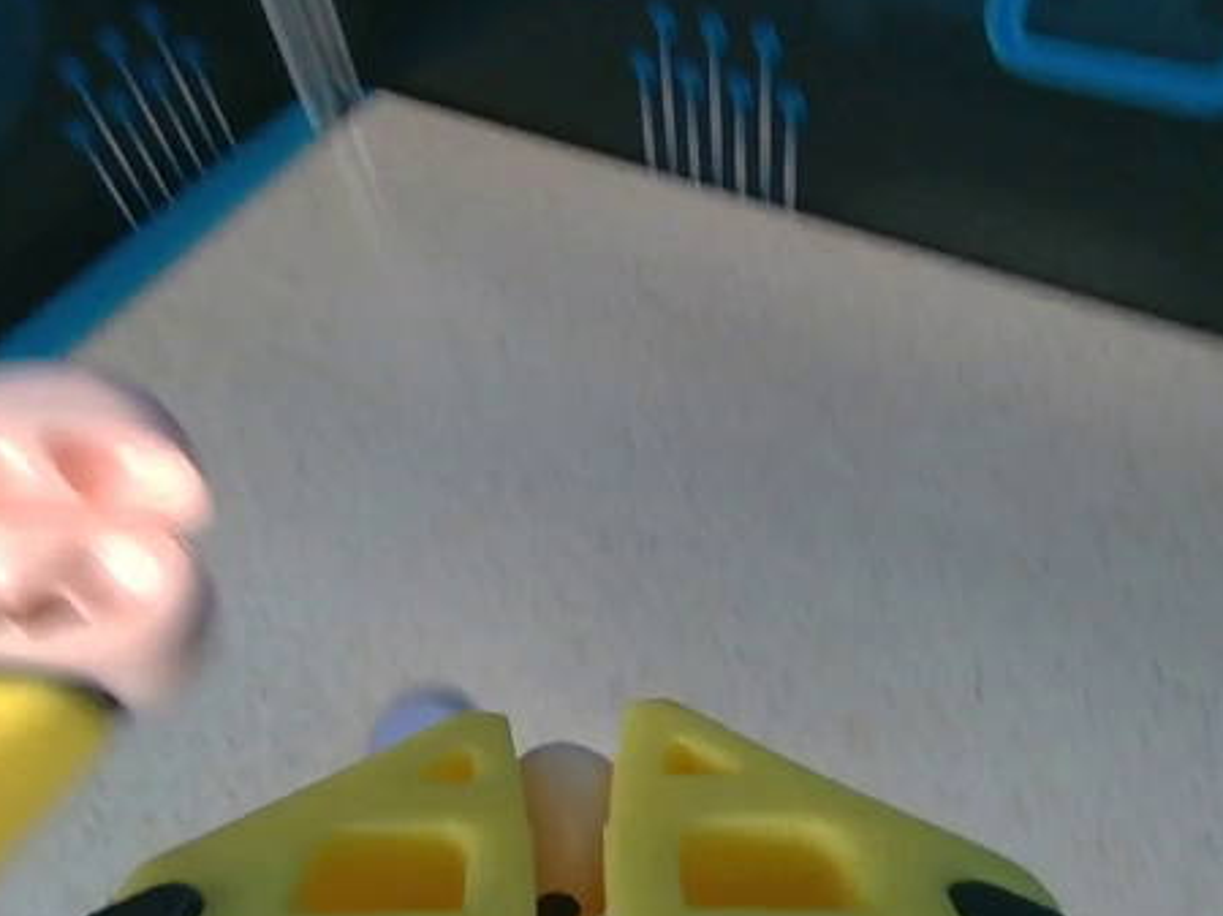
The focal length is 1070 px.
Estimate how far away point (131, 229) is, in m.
0.838
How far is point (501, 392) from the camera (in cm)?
65.8
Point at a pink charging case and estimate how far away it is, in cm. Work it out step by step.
Location: (44, 558)
Edges: (1, 667), (67, 364)
Span in the image = sqrt((67 - 1)^2 + (667 - 364)^2) = 310 px
Actual span: about 4.3 cm
Distance from the camera = focal length * actual span / span in the image = 1070 * 4.3 / 310 = 14.8 cm
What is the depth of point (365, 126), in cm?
87.8
